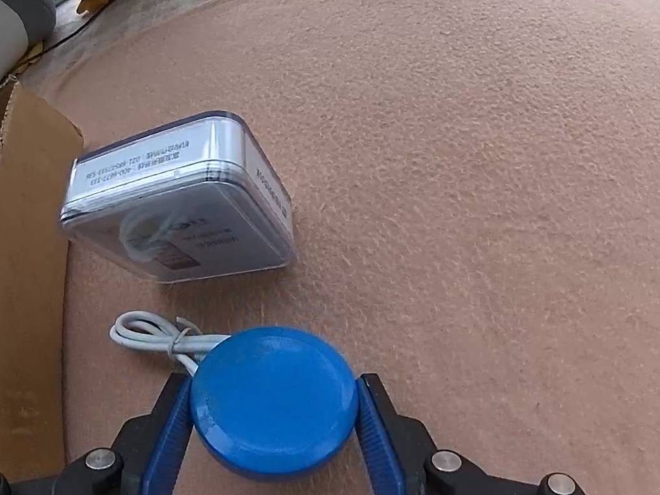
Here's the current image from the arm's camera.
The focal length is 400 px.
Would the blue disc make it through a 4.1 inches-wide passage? yes
